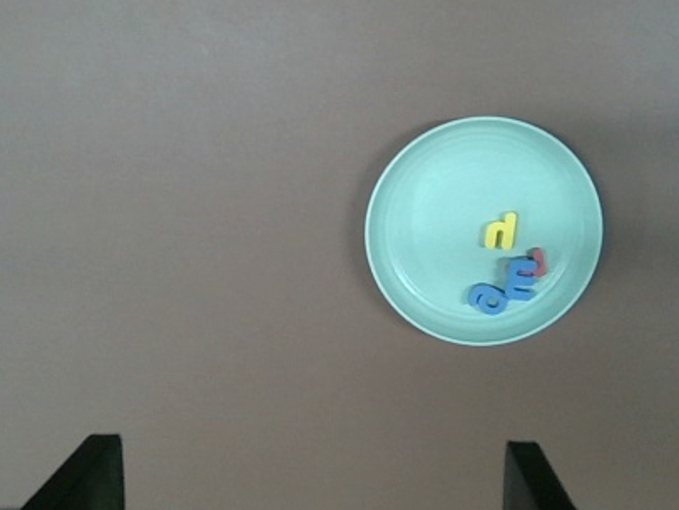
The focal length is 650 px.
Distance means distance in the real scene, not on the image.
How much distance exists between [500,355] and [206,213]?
0.300 meters

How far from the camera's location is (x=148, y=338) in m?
0.625

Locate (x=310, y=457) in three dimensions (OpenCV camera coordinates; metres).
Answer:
(-0.028, 0.198, 0.643)

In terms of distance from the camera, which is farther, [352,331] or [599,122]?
[352,331]

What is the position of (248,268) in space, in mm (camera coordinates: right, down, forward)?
(-83, 12, 600)

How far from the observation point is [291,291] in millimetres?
602

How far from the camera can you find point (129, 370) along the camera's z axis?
0.635m

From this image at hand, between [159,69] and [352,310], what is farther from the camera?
[352,310]

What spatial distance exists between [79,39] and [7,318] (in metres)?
0.275

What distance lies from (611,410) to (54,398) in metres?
0.538

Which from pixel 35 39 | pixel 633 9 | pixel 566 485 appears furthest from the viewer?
pixel 566 485

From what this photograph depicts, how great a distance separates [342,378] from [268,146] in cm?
22.8

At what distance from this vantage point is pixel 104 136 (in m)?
0.579

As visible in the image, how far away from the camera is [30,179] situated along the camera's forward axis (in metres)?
0.595

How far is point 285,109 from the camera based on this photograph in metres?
0.561

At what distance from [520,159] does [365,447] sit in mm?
310

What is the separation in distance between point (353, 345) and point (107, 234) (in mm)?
249

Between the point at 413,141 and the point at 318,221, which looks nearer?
the point at 413,141

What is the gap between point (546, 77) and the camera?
0.537 m

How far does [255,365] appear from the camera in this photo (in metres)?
0.623

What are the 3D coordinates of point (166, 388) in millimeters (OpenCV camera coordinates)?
(-167, 129, 637)

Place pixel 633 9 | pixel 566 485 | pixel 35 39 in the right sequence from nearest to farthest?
pixel 633 9 → pixel 35 39 → pixel 566 485

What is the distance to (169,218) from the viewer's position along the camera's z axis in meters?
0.594
